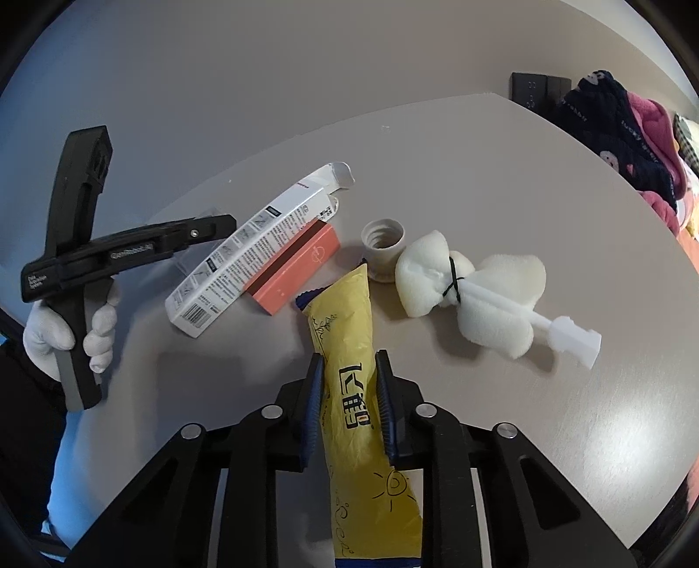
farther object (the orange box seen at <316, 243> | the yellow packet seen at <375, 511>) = the orange box
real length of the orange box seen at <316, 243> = 6.4 cm
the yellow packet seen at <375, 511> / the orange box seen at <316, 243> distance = 14.3 cm
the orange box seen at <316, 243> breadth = 2.6 cm
